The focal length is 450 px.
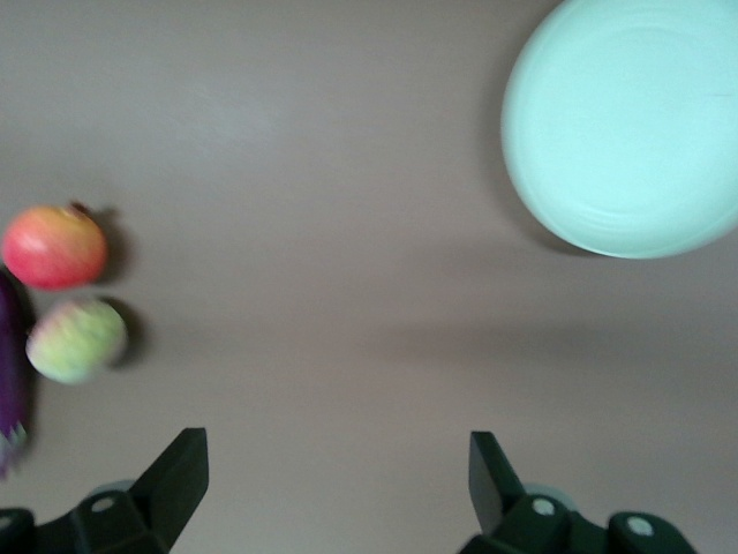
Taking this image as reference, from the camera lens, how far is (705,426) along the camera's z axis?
1.425 ft

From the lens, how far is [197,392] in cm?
47.2

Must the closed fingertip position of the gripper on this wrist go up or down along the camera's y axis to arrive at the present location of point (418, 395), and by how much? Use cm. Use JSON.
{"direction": "down", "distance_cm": 5.8}

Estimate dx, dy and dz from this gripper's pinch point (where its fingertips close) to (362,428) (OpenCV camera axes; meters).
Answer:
(0.001, 0.097, 0.301)

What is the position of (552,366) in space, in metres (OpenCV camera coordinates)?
(0.176, 0.085, 0.433)

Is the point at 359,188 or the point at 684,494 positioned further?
the point at 684,494

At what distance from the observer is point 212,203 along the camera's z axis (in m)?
0.426

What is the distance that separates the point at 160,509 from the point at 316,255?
323mm

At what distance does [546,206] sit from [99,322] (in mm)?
423

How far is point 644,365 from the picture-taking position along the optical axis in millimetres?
426

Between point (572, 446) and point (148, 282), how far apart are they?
46.1 centimetres

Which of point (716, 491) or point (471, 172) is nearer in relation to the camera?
point (471, 172)

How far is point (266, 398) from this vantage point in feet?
1.529

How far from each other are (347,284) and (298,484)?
233 mm

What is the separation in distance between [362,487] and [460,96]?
0.405 m

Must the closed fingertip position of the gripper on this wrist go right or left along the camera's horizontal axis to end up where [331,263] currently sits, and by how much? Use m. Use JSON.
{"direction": "left", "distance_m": 0.028}

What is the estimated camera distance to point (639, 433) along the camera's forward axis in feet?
1.448

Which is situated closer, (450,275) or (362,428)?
(450,275)

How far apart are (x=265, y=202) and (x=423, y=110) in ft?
0.549

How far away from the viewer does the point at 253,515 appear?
19.67 inches

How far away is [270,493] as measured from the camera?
0.492m

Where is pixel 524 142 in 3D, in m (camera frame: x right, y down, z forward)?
(0.130, -0.117, 0.381)

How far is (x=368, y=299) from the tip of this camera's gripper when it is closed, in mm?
273

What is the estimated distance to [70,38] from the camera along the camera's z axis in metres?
0.404

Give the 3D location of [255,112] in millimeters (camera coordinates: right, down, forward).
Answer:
(-106, -151, 404)
